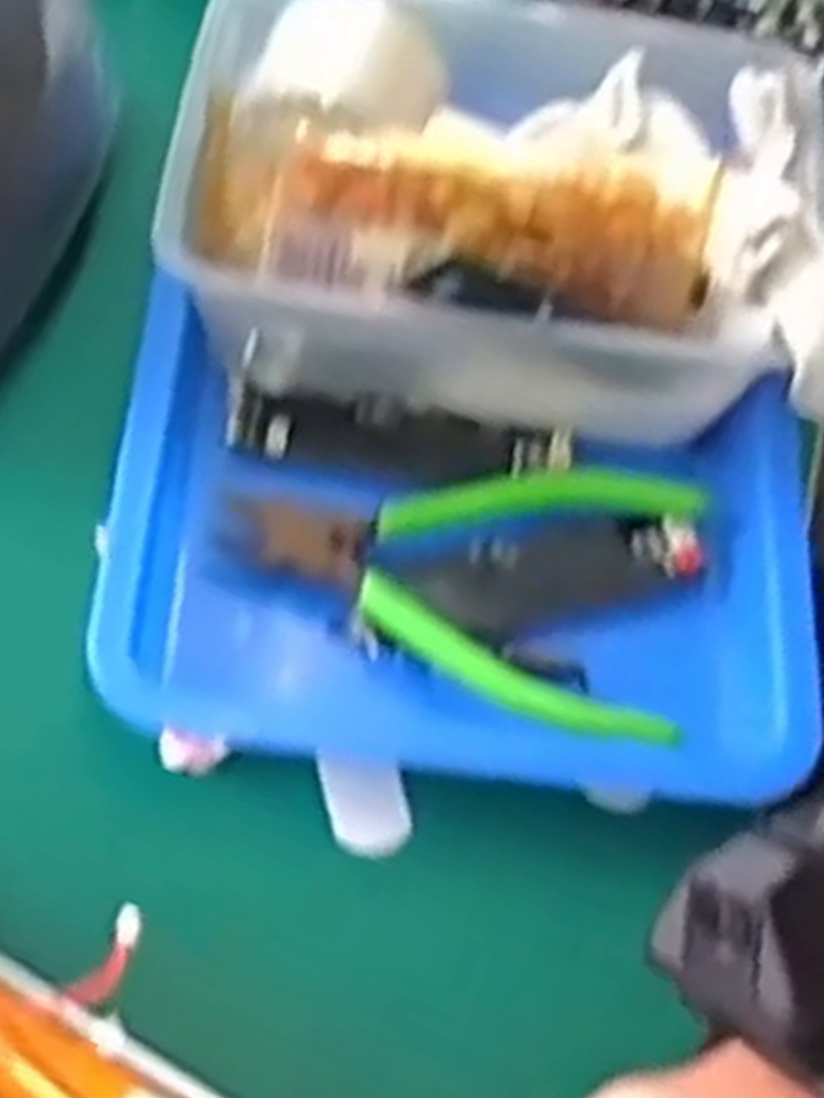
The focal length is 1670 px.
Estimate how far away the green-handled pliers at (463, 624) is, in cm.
42.0
